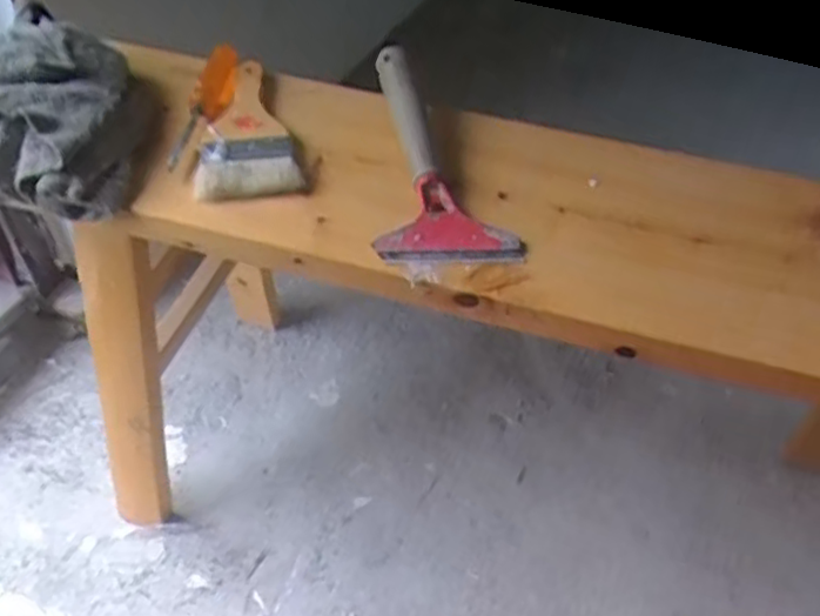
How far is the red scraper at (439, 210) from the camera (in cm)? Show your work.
Edge pixels: (383, 47), (517, 261)
Actual size across the line of sight ≈ 18.9 cm
Size in pixels = √((517 − 383)² + (261 − 47)²) = 252 px
Focal length ≈ 760 px
Depth = focal length × actual size ÷ size in pixels = 760 × 18.9 ÷ 252 = 57.0 cm
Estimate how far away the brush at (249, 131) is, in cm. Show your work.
Edge pixels: (250, 60), (250, 197)
Actual size across the line of sight ≈ 10.9 cm
Size in pixels = 197 − 60 = 137 px
Depth = focal length × actual size ÷ size in pixels = 760 × 10.9 ÷ 137 = 60.5 cm
